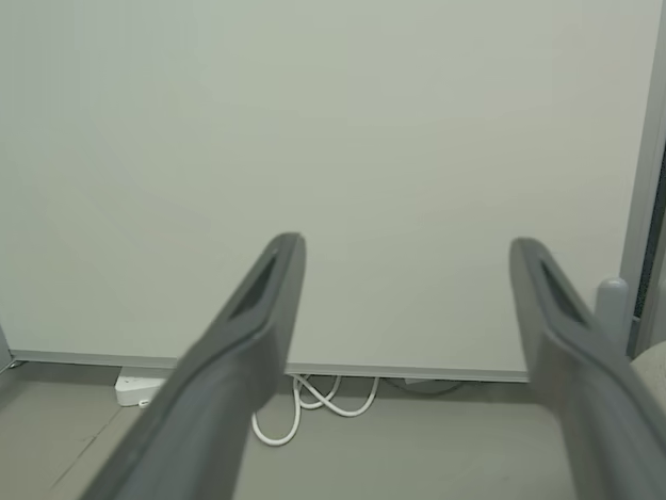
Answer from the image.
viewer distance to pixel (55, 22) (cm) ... 66.4
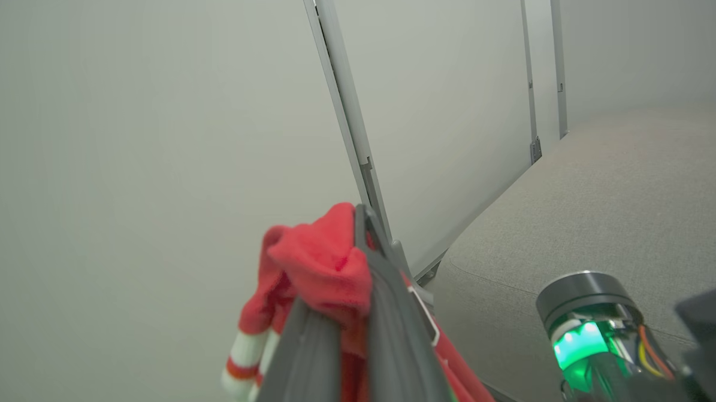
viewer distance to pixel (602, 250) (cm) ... 41.2
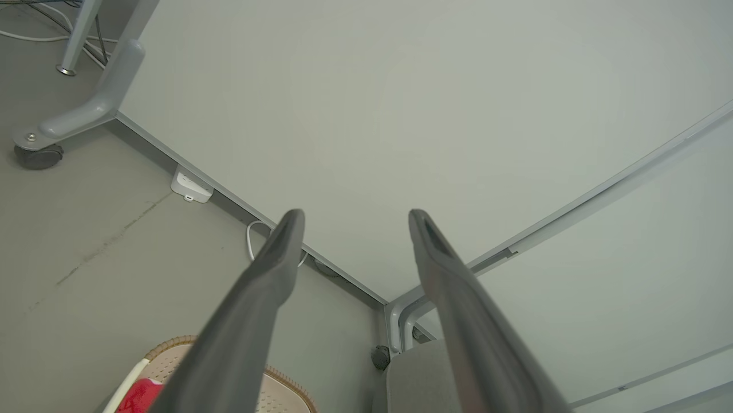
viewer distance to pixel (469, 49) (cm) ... 54.5
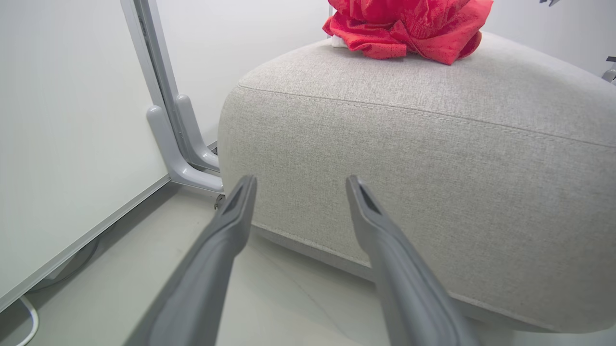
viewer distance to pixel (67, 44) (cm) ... 33.0
